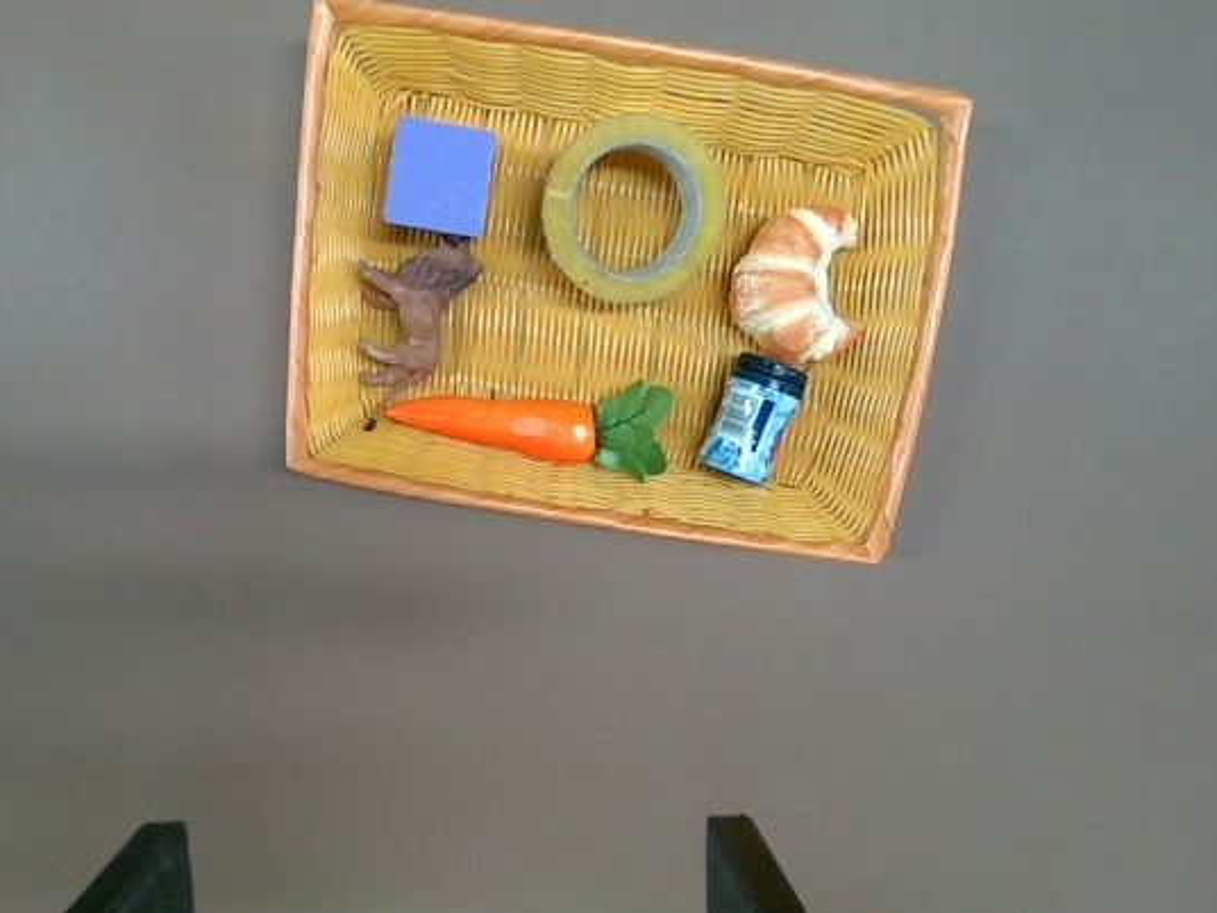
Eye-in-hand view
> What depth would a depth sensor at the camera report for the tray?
The depth is 543 mm.
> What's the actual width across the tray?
It measures about 393 mm.
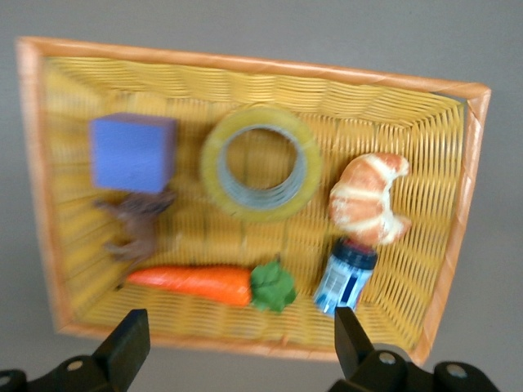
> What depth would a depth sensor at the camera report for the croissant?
The depth is 304 mm.
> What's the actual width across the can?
It measures about 43 mm.
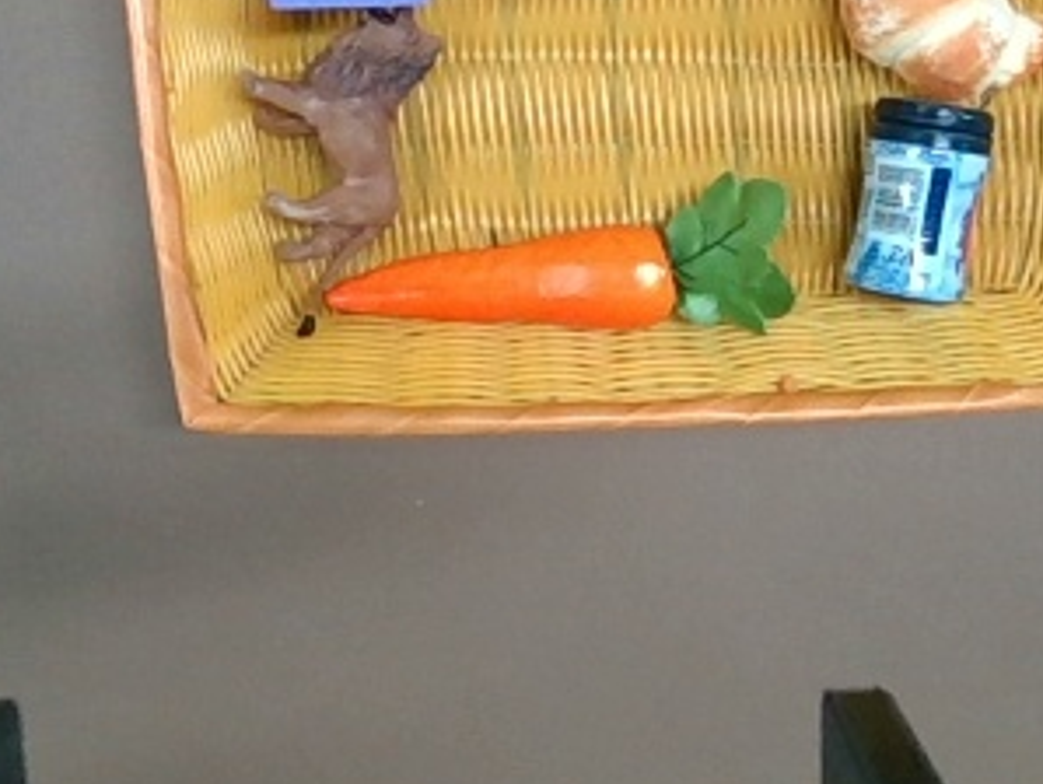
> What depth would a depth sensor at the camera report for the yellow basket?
The depth is 497 mm.
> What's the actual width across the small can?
It measures about 42 mm.
